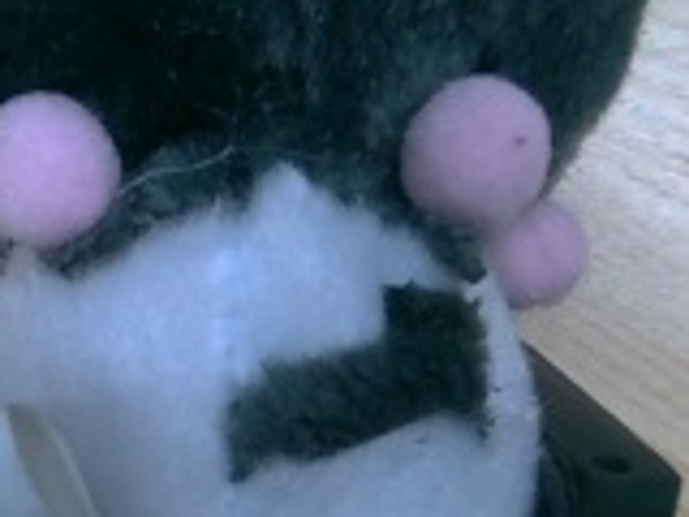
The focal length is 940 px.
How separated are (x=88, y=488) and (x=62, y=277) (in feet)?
0.046

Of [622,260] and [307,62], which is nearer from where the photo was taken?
[307,62]

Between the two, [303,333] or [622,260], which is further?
[622,260]

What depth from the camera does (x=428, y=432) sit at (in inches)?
2.44

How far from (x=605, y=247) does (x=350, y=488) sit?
72 millimetres

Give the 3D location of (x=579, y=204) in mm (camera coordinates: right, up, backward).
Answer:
(27, 6, -123)

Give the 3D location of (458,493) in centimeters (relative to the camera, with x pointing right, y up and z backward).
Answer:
(0.7, -1.6, -6.4)

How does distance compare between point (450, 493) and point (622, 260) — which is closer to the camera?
point (450, 493)

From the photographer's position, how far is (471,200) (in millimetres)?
64

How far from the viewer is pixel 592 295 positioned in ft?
0.403

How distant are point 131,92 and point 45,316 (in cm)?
1.6

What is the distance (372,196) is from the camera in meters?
0.063

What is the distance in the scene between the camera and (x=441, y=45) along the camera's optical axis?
0.208ft

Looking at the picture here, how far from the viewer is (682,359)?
0.408ft

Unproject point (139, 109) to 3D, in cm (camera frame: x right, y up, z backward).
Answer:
(-1.3, 1.0, -6.1)

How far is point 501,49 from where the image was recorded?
66 millimetres

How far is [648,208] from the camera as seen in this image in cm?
12.4

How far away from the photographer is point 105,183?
2.33 inches

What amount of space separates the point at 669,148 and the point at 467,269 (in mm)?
67
